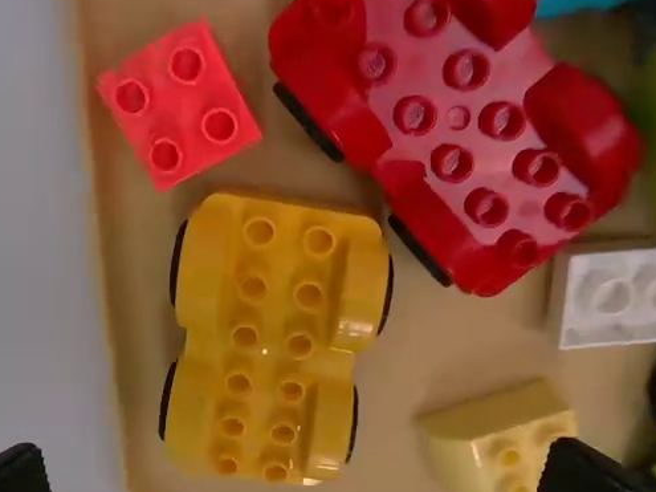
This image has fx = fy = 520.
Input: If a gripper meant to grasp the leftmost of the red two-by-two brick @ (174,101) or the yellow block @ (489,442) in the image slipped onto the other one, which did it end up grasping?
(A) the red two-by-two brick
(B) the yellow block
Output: B
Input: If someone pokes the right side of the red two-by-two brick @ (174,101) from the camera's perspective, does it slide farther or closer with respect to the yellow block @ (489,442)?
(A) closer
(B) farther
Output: B
